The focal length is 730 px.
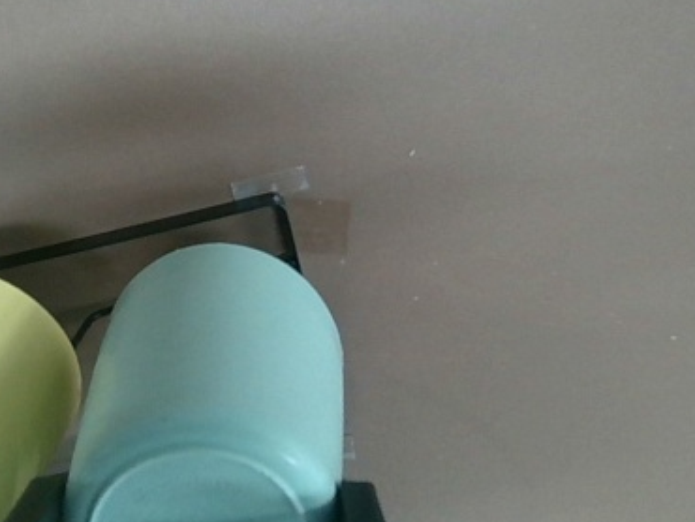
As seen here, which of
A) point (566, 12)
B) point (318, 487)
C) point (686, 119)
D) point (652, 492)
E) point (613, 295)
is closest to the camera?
point (318, 487)

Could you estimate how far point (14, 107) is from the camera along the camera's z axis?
26.1 cm

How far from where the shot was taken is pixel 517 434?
35.1 cm

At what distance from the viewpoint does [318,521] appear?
140mm

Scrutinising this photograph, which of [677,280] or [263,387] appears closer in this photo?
[263,387]

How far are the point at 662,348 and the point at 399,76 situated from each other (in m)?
0.176

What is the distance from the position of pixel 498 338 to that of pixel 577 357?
0.128 feet

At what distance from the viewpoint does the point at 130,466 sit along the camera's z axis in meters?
0.130

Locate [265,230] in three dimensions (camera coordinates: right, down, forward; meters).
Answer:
(-0.034, -0.013, 0.293)

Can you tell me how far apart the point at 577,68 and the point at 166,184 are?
16.6 cm

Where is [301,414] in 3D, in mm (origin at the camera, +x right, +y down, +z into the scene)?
(-10, 31, 149)

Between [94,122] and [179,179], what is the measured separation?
39 millimetres

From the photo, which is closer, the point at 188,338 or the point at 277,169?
the point at 188,338

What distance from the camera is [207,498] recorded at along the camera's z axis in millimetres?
134

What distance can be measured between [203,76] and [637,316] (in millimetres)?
215

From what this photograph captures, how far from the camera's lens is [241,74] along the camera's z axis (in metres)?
0.271

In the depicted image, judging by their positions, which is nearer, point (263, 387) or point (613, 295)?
point (263, 387)

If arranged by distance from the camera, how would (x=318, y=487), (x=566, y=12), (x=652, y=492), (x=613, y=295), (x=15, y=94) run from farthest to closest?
(x=652, y=492), (x=613, y=295), (x=566, y=12), (x=15, y=94), (x=318, y=487)

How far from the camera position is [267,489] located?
0.443 feet

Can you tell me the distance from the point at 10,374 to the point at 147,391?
0.216ft

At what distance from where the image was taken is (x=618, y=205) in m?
0.317

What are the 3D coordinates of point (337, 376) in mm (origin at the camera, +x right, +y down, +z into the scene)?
(-3, 29, 182)

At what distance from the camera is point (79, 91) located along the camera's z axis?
26.3cm
